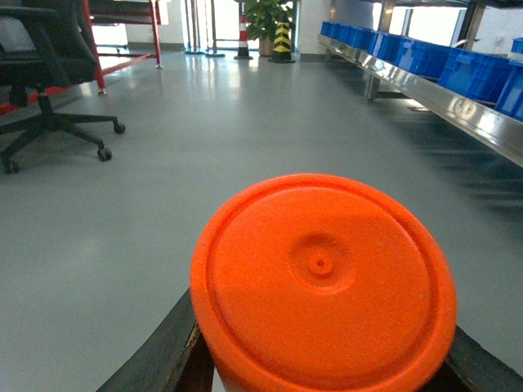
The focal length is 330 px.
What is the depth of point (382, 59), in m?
2.00
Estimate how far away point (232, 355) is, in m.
0.06
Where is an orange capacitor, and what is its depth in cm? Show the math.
Pixel: (322, 286)
Edges: (190, 282), (452, 282)
Span in the image = 452 - 190 = 262 px
Real span ≈ 5.2 cm
Distance = focal length · real span / span in the image = 330 · 5.2 / 262 = 6.5 cm
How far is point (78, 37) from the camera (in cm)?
140.5
